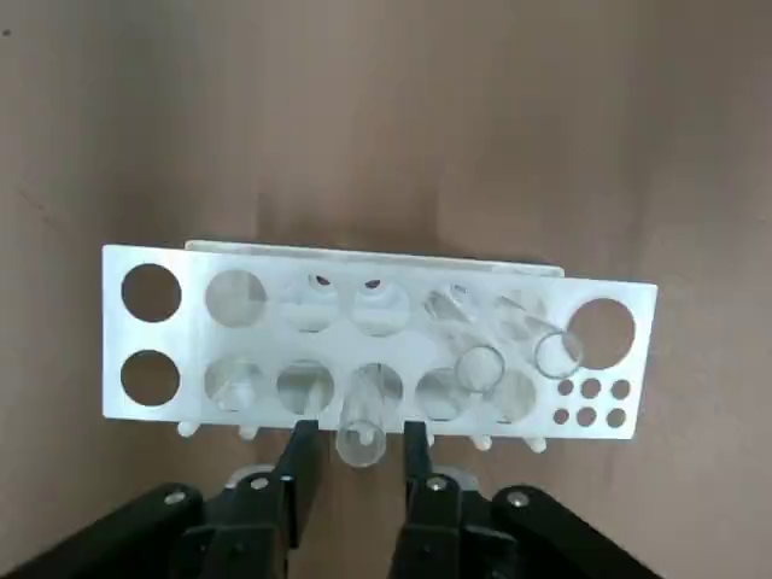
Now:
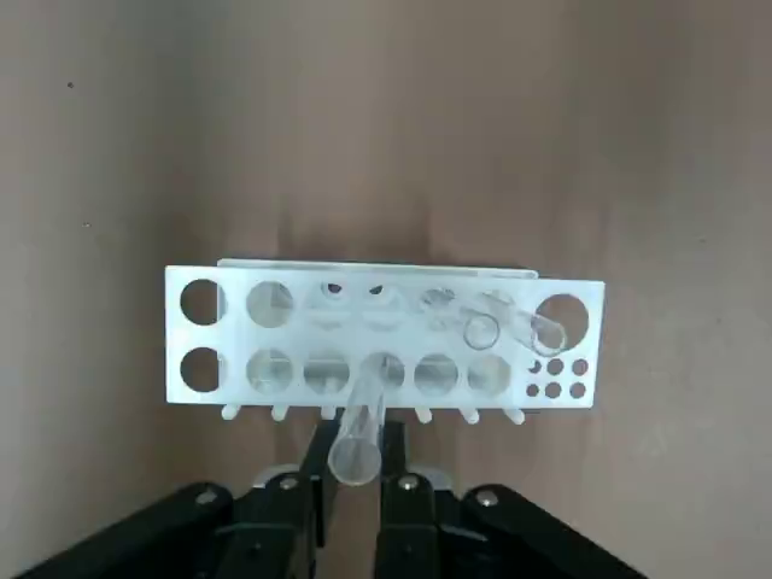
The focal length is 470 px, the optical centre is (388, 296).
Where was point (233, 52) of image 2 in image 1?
out of view
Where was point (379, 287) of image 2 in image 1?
[376, 282]
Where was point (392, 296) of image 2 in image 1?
[392, 293]
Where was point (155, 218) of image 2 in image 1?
[111, 191]
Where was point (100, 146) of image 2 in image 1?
[46, 101]
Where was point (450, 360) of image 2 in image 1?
[460, 376]
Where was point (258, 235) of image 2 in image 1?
[235, 215]
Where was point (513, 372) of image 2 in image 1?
[538, 392]
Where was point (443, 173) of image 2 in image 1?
[455, 149]
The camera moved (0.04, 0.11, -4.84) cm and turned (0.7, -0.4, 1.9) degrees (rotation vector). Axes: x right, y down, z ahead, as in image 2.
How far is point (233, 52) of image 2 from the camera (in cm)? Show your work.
Match in image 1: out of view, so can't triangulate
Depth by eye ≈ 30.3 cm
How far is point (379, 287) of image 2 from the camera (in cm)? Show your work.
Match in image 1: (376, 282)
Lens distortion: small
Corrected for the turn = (376, 282) rotated by (-0.7, 0.4, -1.9) degrees = (379, 288)
Shift in y = 288 - 287 = 1 px, too small to triangulate
Depth by eye ≈ 24.0 cm
